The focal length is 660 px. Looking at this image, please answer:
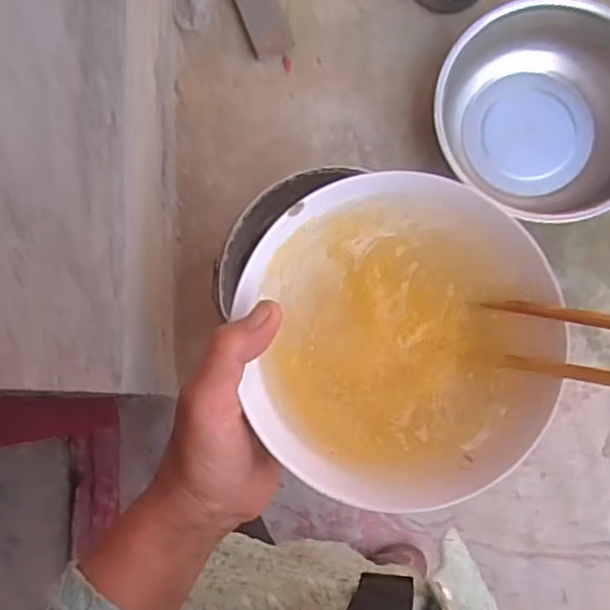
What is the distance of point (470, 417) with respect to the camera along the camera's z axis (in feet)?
1.067

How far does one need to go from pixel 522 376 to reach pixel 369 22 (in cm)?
111.6

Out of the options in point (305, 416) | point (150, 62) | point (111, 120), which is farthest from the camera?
point (150, 62)

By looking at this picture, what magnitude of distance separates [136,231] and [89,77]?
0.233m

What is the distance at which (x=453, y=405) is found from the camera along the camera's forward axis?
32.8cm

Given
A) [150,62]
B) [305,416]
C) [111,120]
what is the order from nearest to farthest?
1. [305,416]
2. [111,120]
3. [150,62]

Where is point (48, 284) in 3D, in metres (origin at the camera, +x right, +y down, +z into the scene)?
(-0.222, -0.017, 0.561)

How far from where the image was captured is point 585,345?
4.106 ft

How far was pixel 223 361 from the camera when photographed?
290 millimetres

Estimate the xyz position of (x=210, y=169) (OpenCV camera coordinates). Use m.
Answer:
(-0.173, -0.245, 1.215)

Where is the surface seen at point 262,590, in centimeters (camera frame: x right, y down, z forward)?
(-2.7, 18.1, 40.6)

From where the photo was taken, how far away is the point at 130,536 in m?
0.303

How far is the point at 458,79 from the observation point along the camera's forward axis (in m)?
1.224

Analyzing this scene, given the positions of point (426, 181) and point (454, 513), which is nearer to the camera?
point (426, 181)

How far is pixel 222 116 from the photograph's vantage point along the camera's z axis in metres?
1.237

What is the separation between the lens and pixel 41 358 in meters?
0.534

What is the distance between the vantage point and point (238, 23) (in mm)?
1248

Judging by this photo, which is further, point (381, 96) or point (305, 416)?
point (381, 96)

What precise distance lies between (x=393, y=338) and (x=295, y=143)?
0.967 meters

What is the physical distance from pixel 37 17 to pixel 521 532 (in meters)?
1.094

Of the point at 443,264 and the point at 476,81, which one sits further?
the point at 476,81

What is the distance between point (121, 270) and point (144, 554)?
549 millimetres

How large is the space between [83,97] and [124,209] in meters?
0.178
